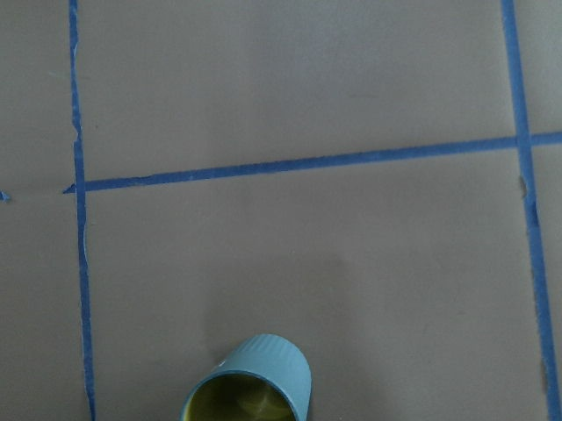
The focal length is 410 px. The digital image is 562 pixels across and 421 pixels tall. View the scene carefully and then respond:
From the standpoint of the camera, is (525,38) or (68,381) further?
(68,381)

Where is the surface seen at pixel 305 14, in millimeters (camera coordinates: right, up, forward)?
(21, 177, 369)

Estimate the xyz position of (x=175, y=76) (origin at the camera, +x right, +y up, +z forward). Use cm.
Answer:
(-10.2, 12.6, 38.6)

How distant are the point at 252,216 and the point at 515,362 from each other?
25.0cm

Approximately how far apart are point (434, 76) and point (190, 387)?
350 millimetres

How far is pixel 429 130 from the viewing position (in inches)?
13.66

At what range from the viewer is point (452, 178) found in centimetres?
34.3

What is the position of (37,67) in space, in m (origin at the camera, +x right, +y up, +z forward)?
(-0.248, 0.143, 0.410)

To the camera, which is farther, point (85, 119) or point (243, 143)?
point (85, 119)

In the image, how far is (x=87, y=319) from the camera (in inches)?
15.32

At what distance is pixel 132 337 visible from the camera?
1.250 ft

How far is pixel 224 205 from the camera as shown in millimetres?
373

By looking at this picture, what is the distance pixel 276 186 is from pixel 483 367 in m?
0.230

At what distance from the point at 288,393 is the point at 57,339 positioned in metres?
0.255

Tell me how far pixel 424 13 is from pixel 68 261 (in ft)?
1.316

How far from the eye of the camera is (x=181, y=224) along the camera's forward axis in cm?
37.8

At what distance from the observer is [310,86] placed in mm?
365

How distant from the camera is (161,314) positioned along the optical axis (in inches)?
14.87

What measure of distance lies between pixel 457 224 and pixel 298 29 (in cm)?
22.3

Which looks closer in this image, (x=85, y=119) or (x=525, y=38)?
(x=525, y=38)

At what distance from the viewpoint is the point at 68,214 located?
1.302 ft
